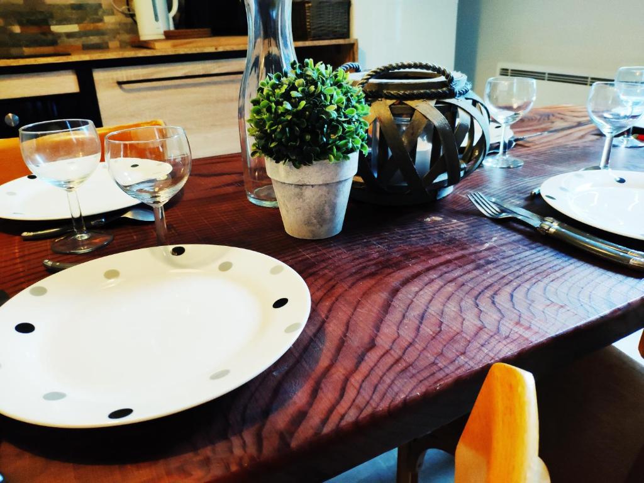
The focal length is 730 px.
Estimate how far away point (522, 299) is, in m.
0.705
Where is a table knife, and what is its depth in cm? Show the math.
Location: (92, 223)
Edges: (22, 236), (152, 212)
Apparent size = sqrt((152 - 22)^2 + (236 - 212)^2) = 132 px
Real size: about 16.1 cm
Depth = focal length * real size / apparent size = 730 * 16.1 / 132 = 89.0 cm
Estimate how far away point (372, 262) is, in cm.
78.3
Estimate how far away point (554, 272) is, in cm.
75.0
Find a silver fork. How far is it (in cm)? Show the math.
Location: (488, 207)
Edges: (467, 194), (521, 219)
Apparent size = sqrt((521 - 467)^2 + (219 - 194)^2) = 60 px
Real size: about 7.2 cm
Depth = focal length * real size / apparent size = 730 * 7.2 / 60 = 87.6 cm
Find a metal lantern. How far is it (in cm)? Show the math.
Location: (419, 133)
Edges: (391, 204), (445, 69)
Apparent size = sqrt((445 - 391)^2 + (204 - 69)^2) = 145 px
Real size: about 17.5 cm
Depth = focal length * real size / apparent size = 730 * 17.5 / 145 = 88.1 cm
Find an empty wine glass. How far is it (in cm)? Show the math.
Location: (65, 170)
Edges: (53, 121), (86, 251)
Apparent size = sqrt((86 - 53)^2 + (251 - 121)^2) = 134 px
Real size: about 15.2 cm
Depth = focal length * real size / apparent size = 730 * 15.2 / 134 = 82.8 cm
